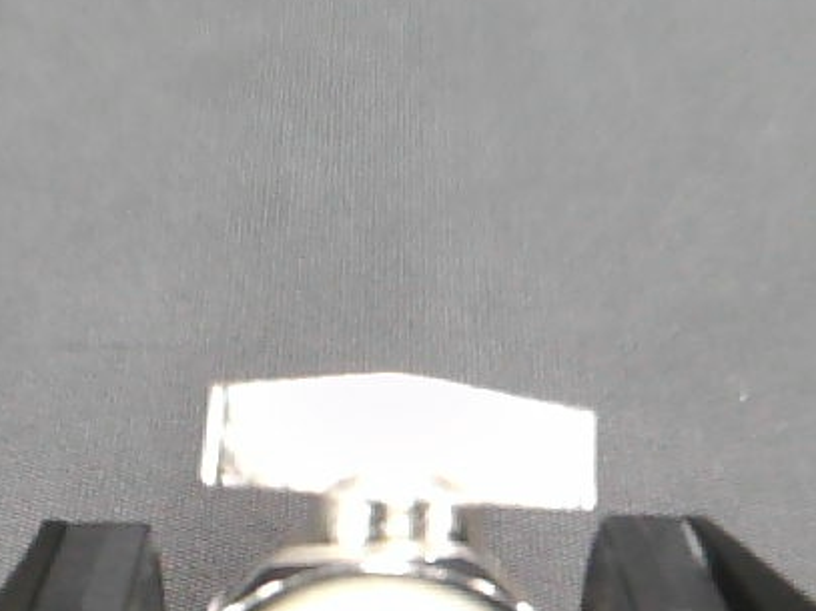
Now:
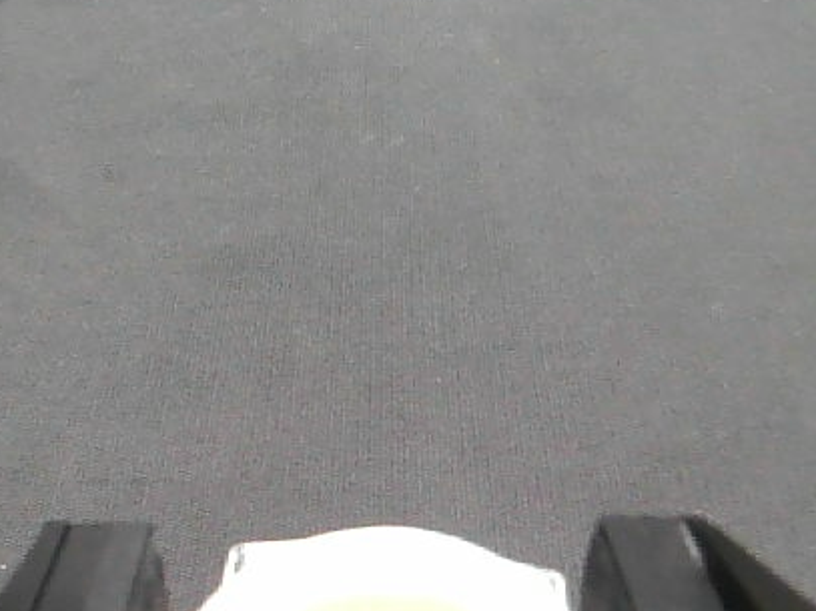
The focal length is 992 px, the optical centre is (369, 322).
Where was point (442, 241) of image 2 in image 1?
[457, 47]
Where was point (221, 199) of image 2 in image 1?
out of view
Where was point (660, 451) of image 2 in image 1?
[693, 308]
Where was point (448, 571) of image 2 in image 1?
moved
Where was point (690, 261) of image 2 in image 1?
[742, 71]
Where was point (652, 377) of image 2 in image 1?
[689, 218]
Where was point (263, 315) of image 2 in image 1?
[253, 144]
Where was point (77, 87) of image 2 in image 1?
out of view
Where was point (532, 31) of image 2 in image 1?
out of view
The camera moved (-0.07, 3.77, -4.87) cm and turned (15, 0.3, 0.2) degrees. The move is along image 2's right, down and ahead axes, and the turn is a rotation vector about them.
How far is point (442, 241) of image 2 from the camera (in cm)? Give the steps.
Same point in image 1: (457, 47)
Lens distortion: small
With the camera's turn undone = (457, 47) rotated by (-15, -0.3, -0.2) degrees = (448, 313)
Shift in y = 313 - 241 = 72 px
Pixels from centre = 313 - 322 = -9 px
Depth = (focal length * move down - pixels from centre * move ahead) / shift = (992 * 3.77 - (-9) * (-4.87)) / 72 = (3739.84 - 43.83) / 72 = 3696.01 / 72 = 51.3 cm
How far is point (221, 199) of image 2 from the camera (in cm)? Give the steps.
Same point in image 1: out of view, so can't triangulate
Depth by eye ~ 52.4 cm
